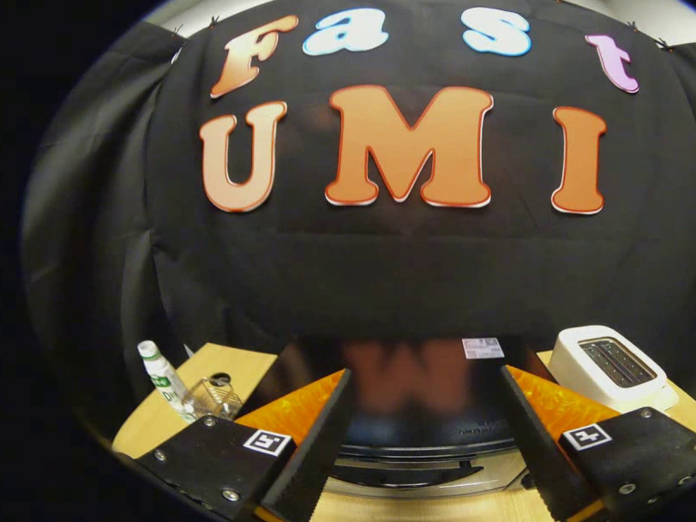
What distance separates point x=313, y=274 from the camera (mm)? 636 mm.
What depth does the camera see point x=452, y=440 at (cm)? 15.4 cm.
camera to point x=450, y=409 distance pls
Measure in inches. 7.5 in.
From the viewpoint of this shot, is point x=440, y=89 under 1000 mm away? Yes.
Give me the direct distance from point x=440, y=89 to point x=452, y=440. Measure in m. 0.653 m.
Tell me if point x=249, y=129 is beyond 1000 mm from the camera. No.
